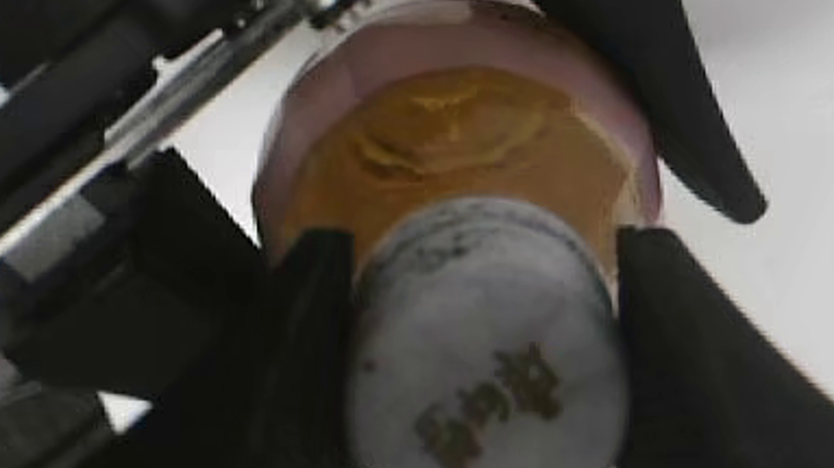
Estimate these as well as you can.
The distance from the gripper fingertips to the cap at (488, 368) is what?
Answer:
Roughly 2.2cm.
